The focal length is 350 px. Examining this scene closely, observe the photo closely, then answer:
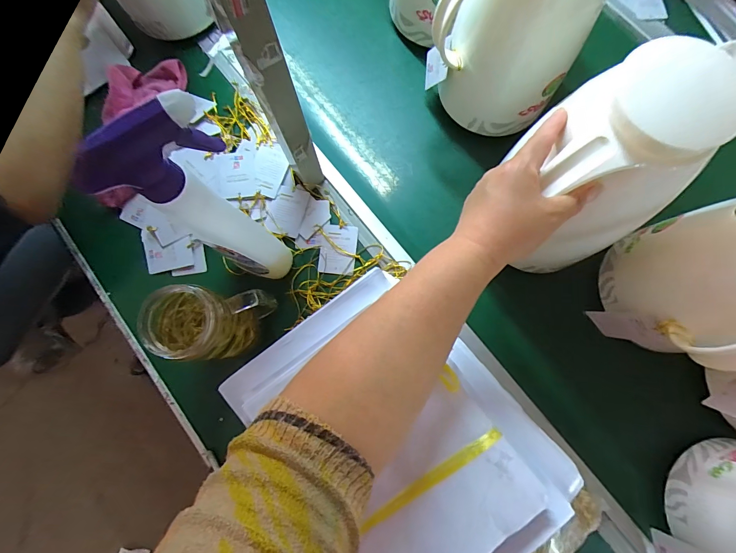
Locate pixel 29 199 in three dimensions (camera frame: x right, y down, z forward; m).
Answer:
(-0.457, -0.104, 0.470)

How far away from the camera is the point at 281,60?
296 millimetres

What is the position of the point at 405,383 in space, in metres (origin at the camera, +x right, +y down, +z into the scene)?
(0.027, 0.077, 0.252)

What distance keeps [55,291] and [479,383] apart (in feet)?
2.262

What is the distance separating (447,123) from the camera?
54.1cm

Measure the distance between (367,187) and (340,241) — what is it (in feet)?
0.300

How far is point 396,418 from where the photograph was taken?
24.9 cm

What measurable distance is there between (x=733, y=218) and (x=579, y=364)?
0.237 m

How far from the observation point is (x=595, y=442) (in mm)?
455

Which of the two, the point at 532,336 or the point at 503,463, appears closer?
the point at 503,463

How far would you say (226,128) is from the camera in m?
0.528

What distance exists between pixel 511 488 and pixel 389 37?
0.654m

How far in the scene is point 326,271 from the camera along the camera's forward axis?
1.600ft

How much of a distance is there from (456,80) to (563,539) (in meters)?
0.541

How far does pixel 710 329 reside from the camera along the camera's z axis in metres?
0.338

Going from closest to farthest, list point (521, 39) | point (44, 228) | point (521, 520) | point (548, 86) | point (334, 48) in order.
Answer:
point (521, 520)
point (521, 39)
point (548, 86)
point (44, 228)
point (334, 48)

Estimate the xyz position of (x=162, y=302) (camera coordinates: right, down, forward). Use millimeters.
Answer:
(-208, 26, 352)

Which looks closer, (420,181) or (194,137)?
(194,137)

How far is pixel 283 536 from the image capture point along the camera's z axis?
18.9 cm

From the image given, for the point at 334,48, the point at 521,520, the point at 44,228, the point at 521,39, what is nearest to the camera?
the point at 521,520

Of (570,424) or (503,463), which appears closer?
(503,463)

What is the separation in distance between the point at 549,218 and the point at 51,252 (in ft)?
2.237

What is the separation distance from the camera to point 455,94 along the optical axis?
480mm
